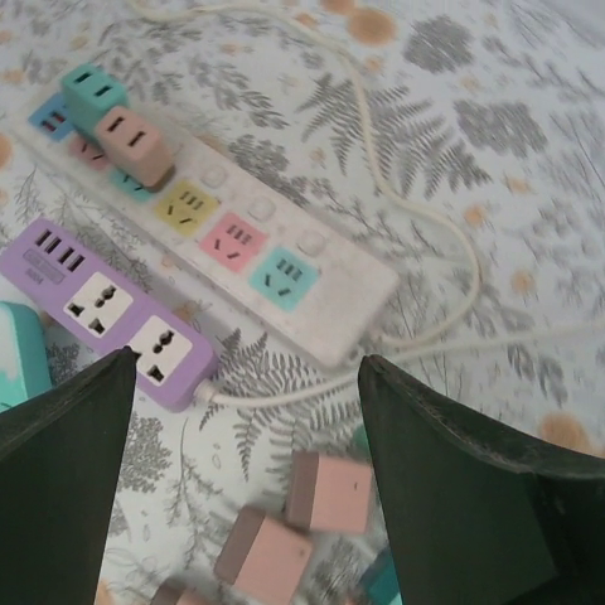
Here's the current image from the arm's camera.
width of the pink charger seen at (329, 488) (centimetres)?
4.6

Does the pink charger seen at (329, 488) or the purple socket seen at (46, 261) sit farther from the camera?
purple socket

Estimate the camera's range to the teal plug seen at (91, 91). [centimetres]
31.4

